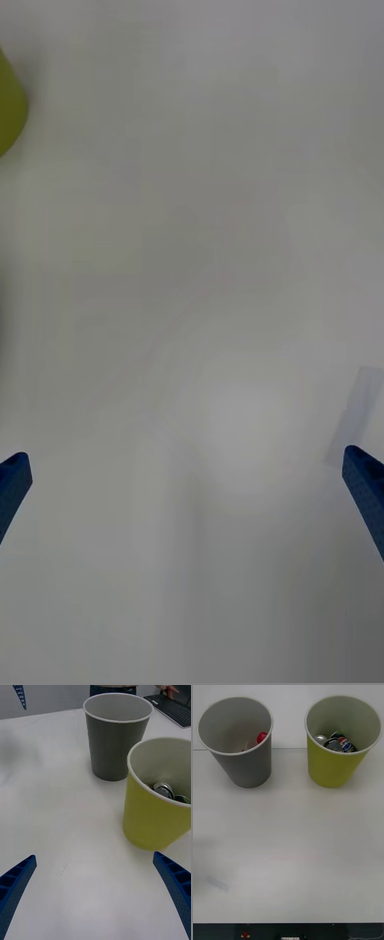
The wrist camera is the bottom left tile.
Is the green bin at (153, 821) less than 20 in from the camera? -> Yes
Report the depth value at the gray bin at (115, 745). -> 18.2 in
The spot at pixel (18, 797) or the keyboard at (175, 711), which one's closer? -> The spot at pixel (18, 797)
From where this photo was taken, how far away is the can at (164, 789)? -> 16.5 in
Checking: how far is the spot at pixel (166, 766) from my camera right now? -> 16.1 in
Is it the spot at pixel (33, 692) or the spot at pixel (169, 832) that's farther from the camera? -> The spot at pixel (33, 692)
